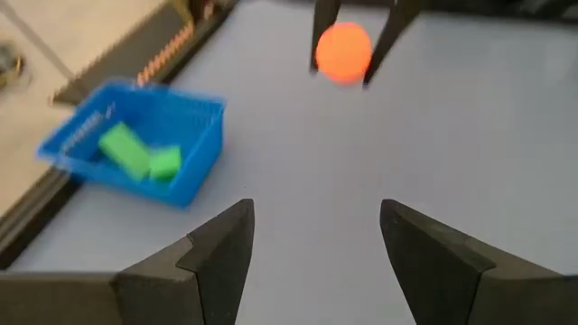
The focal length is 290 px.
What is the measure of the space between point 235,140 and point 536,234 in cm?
30.9

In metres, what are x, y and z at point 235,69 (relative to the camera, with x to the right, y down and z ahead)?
(-0.082, -0.141, 0.427)

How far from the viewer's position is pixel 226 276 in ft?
0.249

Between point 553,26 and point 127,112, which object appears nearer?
point 127,112

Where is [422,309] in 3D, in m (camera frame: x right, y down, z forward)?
(0.036, 0.039, 0.080)

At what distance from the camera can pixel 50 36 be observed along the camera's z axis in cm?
230.7

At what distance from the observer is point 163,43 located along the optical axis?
2.093 m

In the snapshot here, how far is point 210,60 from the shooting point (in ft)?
1.462

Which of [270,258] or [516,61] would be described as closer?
[270,258]

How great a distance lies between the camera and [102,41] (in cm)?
218.8

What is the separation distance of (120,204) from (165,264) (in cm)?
28.1

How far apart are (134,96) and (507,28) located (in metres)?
0.546

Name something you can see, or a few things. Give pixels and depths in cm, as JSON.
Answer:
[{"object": "held block", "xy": [343, 52], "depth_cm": 17.1}, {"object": "blue tray", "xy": [135, 143], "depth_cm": 32.1}]

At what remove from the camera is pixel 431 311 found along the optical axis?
2.96 inches

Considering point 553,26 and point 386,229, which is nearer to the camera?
point 386,229

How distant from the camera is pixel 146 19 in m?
2.354

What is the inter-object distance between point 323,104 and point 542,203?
0.246m

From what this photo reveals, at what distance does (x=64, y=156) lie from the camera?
0.957ft
